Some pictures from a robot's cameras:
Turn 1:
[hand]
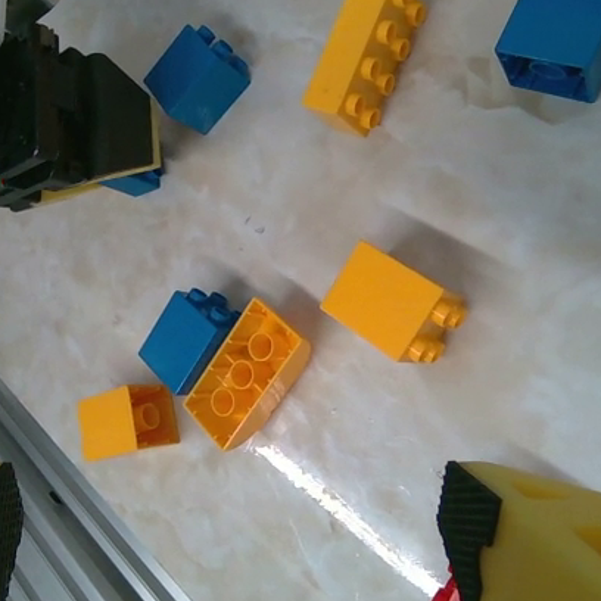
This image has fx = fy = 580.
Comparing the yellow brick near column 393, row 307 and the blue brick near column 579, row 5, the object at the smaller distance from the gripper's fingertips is the yellow brick.
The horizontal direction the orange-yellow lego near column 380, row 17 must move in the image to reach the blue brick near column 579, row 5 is right.
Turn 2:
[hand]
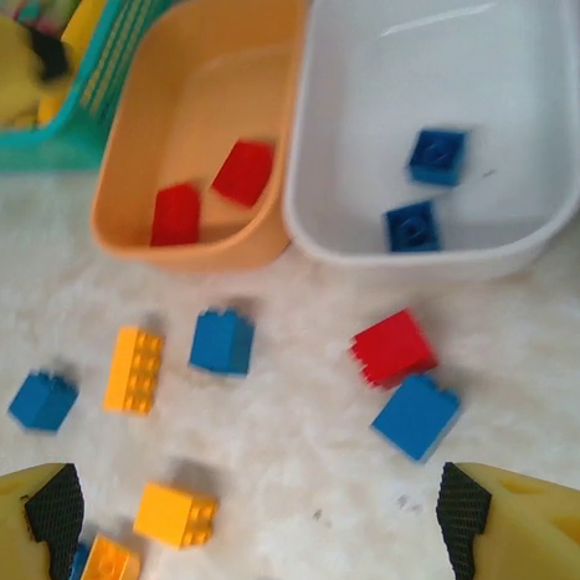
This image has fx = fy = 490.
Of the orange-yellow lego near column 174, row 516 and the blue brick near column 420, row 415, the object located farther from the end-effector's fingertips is the orange-yellow lego.
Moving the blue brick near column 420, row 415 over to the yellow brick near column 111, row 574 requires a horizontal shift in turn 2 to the left.
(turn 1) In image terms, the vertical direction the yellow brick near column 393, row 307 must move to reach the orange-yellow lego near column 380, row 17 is up.
